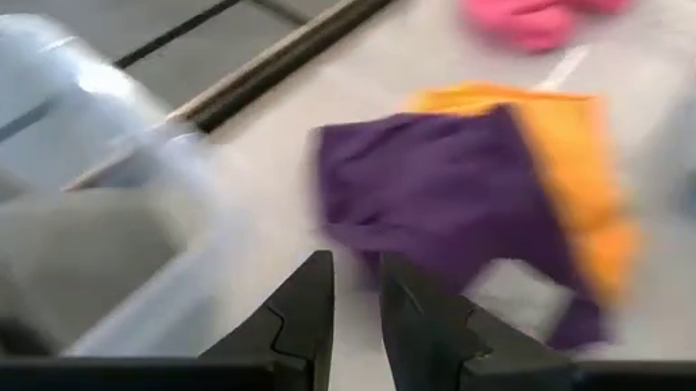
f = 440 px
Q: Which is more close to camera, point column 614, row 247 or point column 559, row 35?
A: point column 614, row 247
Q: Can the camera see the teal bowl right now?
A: no
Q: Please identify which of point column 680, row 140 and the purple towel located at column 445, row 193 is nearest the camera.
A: the purple towel located at column 445, row 193
